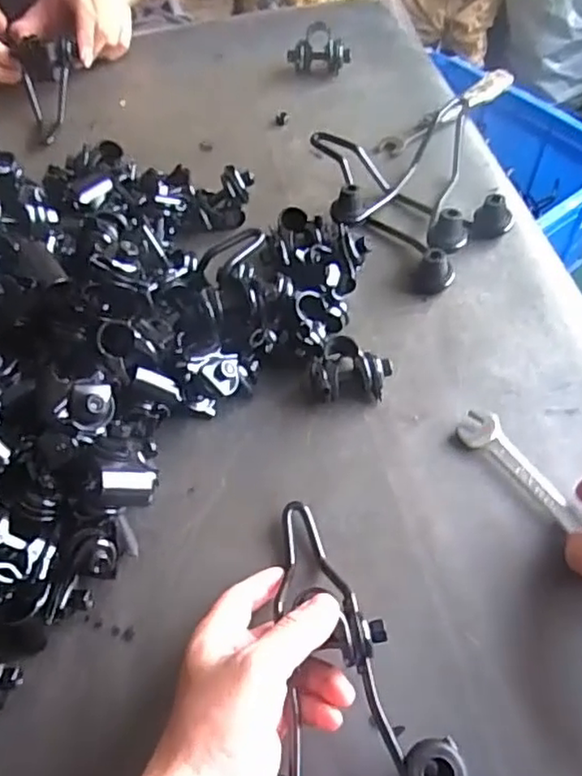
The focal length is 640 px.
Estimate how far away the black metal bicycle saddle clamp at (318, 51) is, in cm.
70.6
